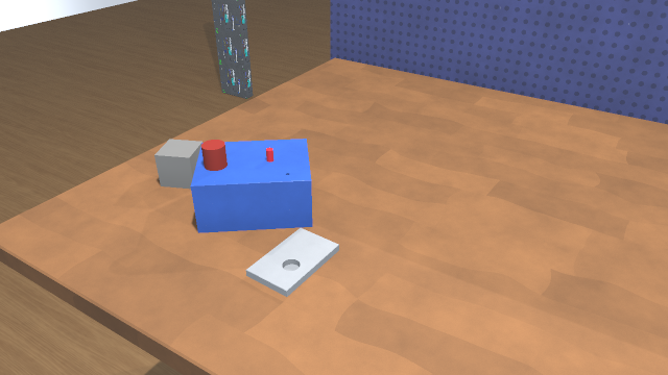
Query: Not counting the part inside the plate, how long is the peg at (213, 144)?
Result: approximately 2.7 centimetres
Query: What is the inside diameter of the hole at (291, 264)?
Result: approximately 1.9 centimetres
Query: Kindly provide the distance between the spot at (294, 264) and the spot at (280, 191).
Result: approximately 8.6 centimetres
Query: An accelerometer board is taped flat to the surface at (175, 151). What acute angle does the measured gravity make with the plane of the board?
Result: approximately 89°
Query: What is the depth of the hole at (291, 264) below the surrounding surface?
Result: approximately 0.7 centimetres
